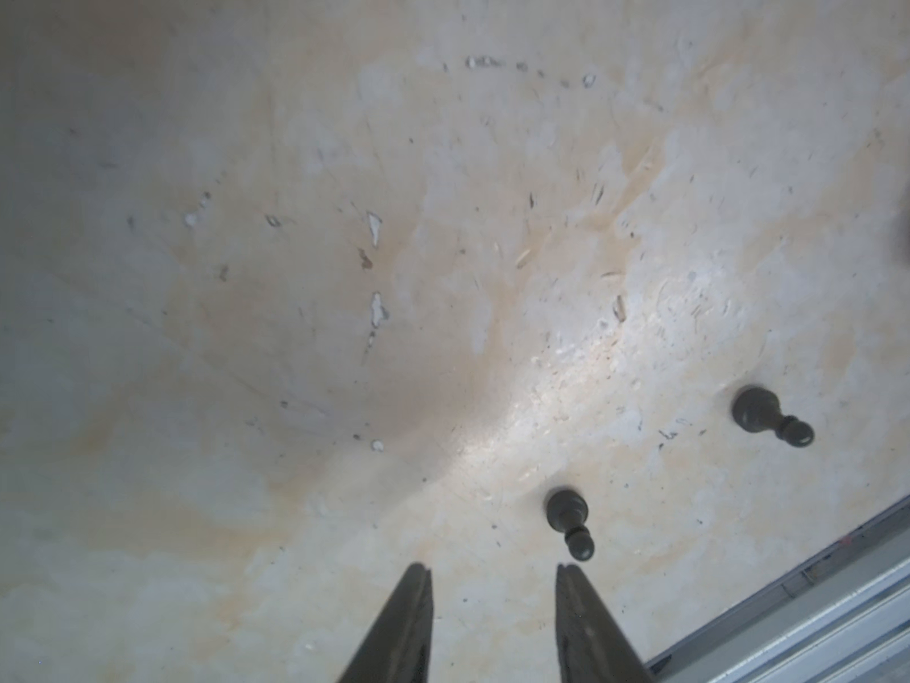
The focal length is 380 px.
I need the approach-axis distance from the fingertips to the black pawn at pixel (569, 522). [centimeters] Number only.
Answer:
3.3
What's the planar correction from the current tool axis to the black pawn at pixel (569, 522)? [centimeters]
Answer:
3.1 right and 2.1 down
